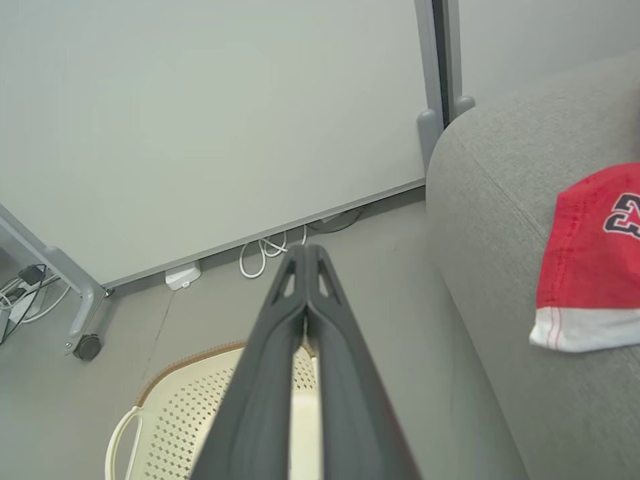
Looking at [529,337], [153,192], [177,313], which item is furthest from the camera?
[177,313]

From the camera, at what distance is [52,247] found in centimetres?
77.8

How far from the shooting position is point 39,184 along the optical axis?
67.0 centimetres

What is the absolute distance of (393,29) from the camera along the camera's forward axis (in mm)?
568

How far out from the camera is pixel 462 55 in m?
0.61

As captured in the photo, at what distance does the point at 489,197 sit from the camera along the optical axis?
31.6 cm

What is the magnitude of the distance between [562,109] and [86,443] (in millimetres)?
950

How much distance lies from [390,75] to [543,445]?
60.1 centimetres

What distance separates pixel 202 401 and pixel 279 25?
2.149ft

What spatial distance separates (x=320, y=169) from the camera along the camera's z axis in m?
0.73

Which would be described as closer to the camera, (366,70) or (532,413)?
(532,413)

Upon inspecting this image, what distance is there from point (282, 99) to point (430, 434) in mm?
618

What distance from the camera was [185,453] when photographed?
518 mm

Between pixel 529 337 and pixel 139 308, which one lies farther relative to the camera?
pixel 139 308

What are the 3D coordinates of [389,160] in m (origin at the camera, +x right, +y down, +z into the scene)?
(0.155, -0.180, 0.737)

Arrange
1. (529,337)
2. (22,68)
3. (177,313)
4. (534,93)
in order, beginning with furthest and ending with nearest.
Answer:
(177,313), (22,68), (534,93), (529,337)

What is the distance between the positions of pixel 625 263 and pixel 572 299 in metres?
0.04

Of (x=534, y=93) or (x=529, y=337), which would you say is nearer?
(x=529, y=337)

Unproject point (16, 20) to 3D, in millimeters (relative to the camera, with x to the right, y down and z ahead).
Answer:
(-501, -363, 484)

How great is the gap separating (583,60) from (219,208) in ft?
2.70

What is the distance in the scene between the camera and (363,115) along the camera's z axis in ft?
2.17

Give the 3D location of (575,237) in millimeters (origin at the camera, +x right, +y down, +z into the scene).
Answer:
(174, -2, 223)

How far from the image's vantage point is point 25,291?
111.6 cm
